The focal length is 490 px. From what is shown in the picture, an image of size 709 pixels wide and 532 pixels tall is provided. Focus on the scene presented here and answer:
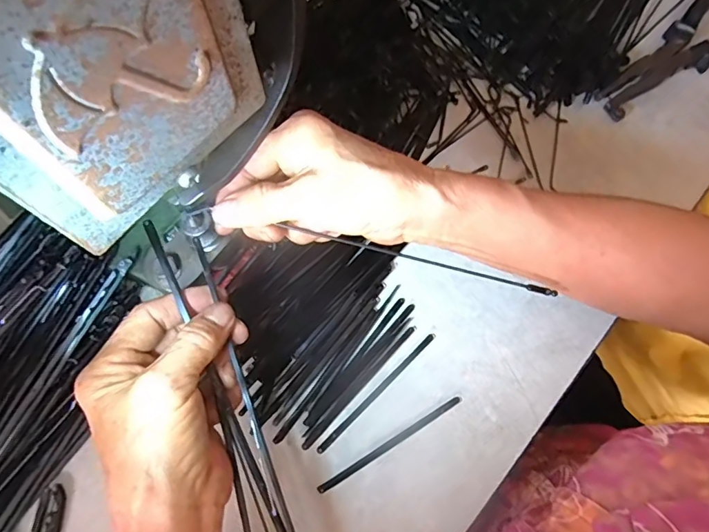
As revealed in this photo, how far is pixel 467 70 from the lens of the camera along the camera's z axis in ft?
1.236

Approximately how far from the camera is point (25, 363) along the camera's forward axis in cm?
28.1

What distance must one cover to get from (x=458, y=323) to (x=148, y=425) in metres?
0.194

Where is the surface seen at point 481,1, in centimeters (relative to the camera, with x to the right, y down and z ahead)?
(9.6, -19.9, 37.2)

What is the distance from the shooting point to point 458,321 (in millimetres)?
319

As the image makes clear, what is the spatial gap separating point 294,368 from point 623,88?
1.035 feet

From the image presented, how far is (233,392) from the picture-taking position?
0.816 ft

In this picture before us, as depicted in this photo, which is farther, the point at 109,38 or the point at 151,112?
the point at 151,112

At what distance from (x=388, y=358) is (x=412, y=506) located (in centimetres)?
8.7

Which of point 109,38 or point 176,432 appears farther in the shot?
point 176,432

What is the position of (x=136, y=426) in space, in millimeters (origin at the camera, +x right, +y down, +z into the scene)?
(-91, 67, 203)

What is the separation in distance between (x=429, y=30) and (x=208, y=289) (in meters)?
0.275

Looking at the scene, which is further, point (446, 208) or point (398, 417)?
point (398, 417)

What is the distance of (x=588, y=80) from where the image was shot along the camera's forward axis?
1.209 ft

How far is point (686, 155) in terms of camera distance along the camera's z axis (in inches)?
14.13

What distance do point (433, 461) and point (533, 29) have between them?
1.044ft

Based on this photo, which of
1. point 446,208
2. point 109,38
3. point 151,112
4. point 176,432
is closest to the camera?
point 109,38

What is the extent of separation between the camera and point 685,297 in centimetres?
26.4

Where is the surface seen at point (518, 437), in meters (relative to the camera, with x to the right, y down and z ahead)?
(0.101, 0.105, 0.302)

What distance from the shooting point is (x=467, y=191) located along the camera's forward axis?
0.245m

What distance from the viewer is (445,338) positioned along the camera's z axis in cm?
31.7

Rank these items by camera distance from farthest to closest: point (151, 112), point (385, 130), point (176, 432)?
point (385, 130) → point (176, 432) → point (151, 112)
